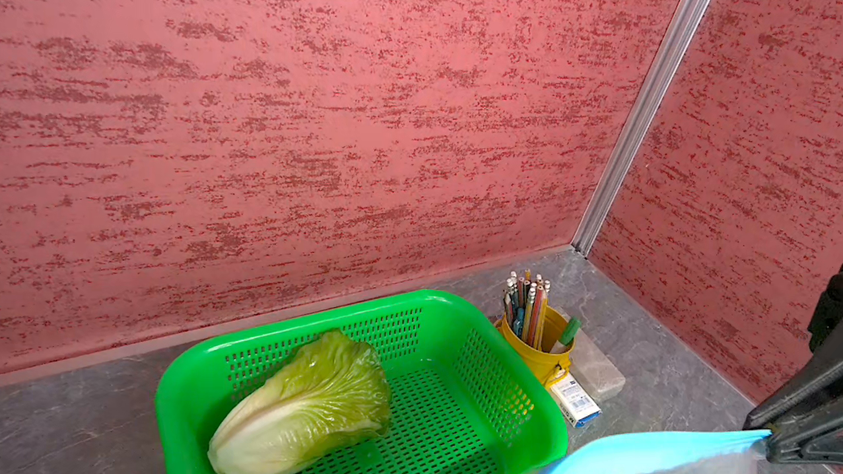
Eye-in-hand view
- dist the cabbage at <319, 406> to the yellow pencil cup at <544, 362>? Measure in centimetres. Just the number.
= 27.0
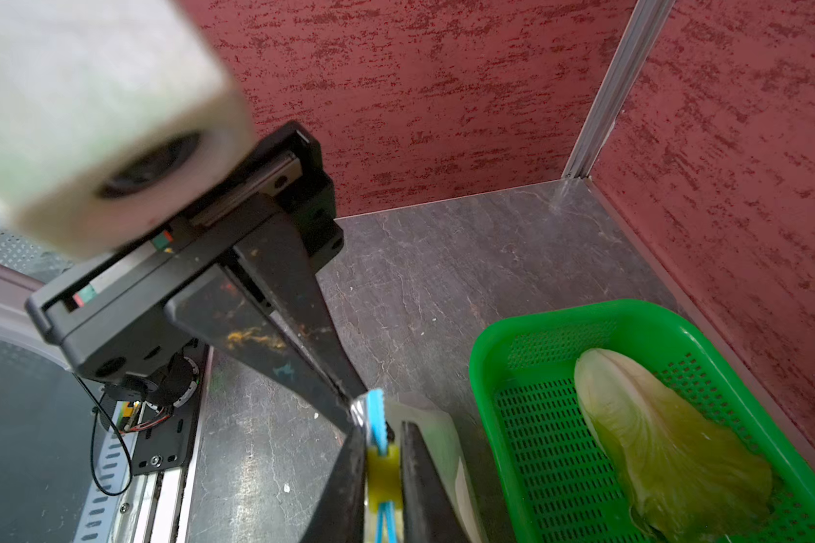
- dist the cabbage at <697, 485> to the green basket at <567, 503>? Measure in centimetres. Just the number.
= 12.2
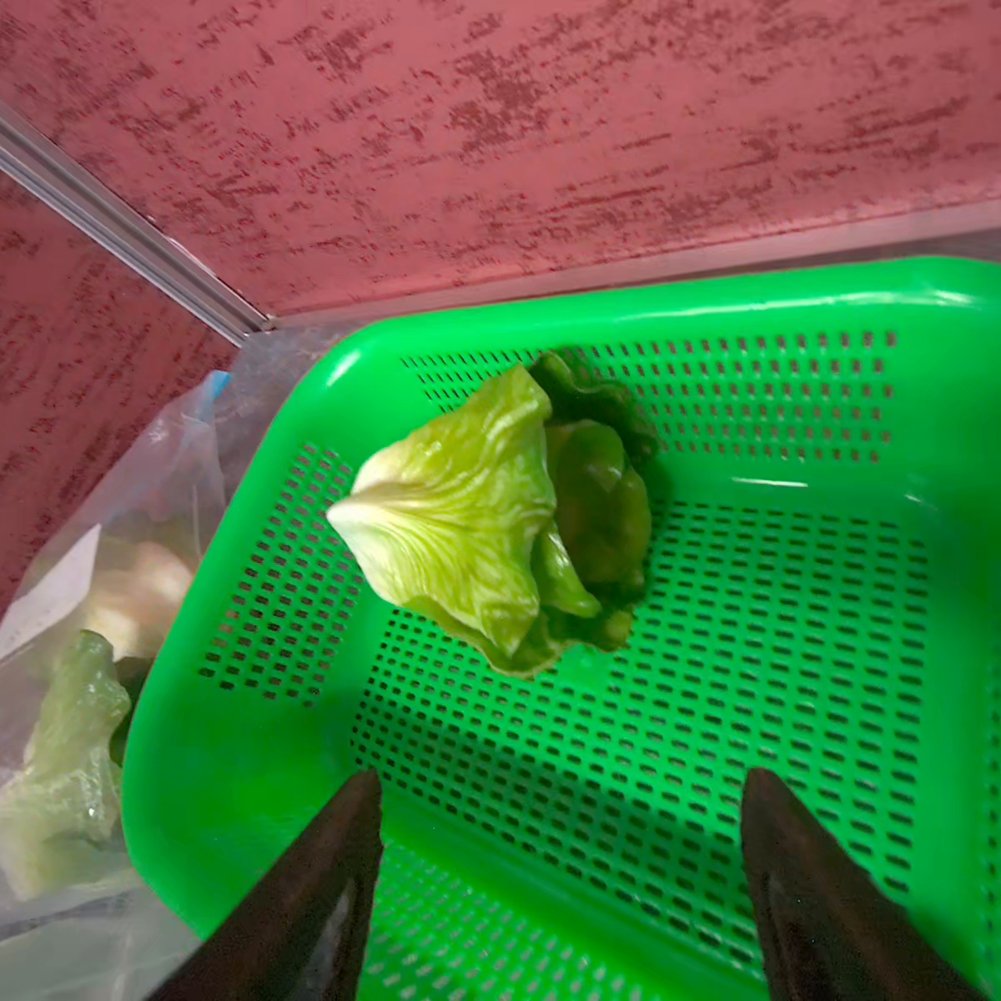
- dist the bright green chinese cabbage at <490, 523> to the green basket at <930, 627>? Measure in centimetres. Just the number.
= 17.7
